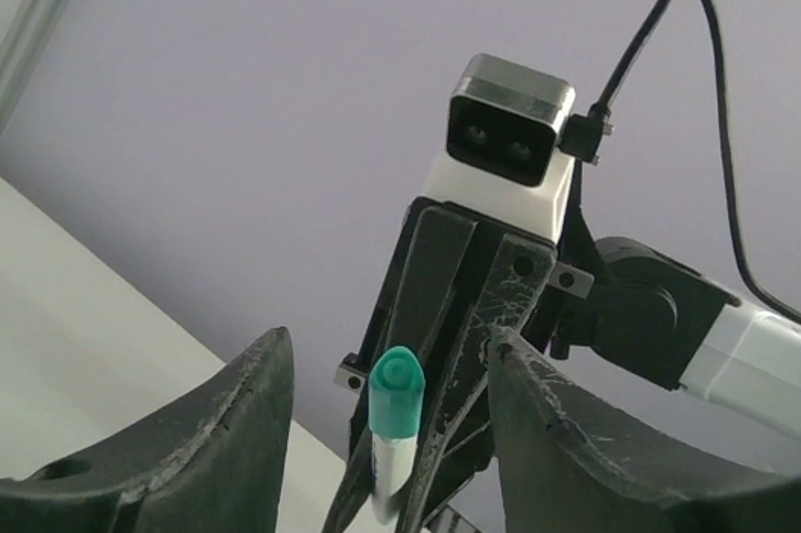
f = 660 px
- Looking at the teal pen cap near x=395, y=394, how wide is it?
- 0.013 m
